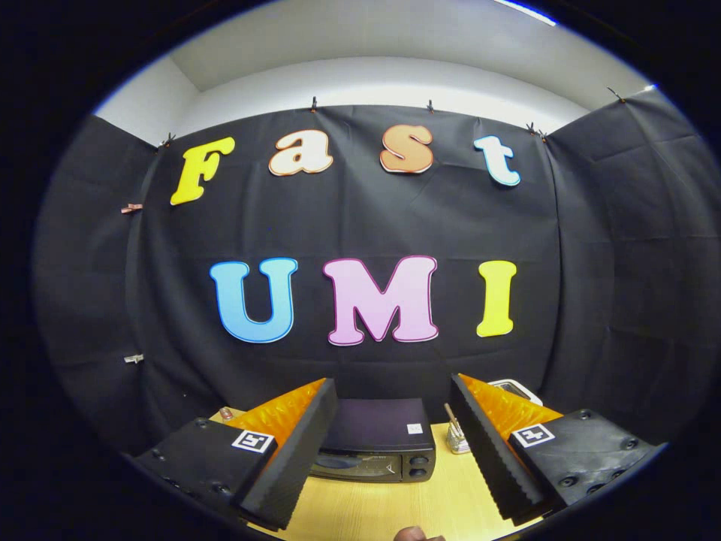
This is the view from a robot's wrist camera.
Length of the straight line joining the dark toaster oven at (377, 445) and pixel (282, 242)?
A) 130 centimeters
B) 39 centimeters
C) 71 centimeters
D) 236 centimeters
-> C)
Which one is closer up, pixel (584, 396) or the dark toaster oven at (377, 445)?
A) pixel (584, 396)
B) the dark toaster oven at (377, 445)
-> B)
Looking at this photo, what's the depth of pixel (282, 242)?
A) 173 centimeters
B) 79 centimeters
C) 54 centimeters
D) 117 centimeters
-> B)
depth from camera for pixel (470, 141)
A) 84 centimeters
B) 147 centimeters
-> A)
